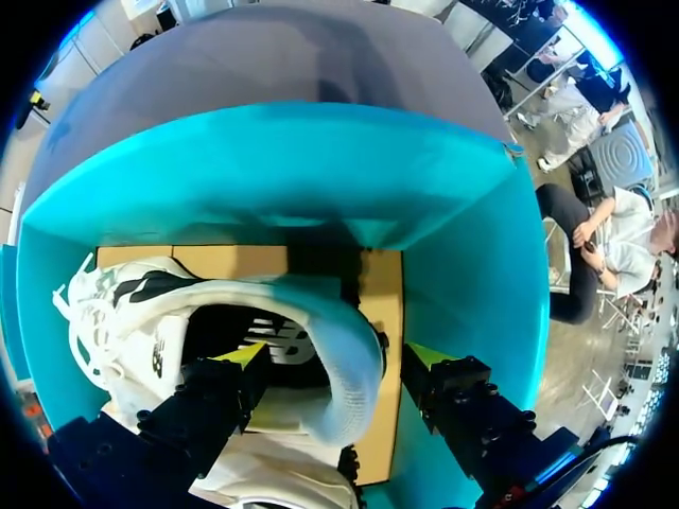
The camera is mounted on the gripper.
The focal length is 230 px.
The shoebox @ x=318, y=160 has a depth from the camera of 7 cm.
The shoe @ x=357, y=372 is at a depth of 6 cm.
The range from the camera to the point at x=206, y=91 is 20 cm.
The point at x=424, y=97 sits 23 cm from the camera.
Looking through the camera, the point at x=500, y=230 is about 8 cm away.
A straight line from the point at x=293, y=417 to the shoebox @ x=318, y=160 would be 11 cm long.
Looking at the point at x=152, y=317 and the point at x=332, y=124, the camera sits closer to the point at x=332, y=124.
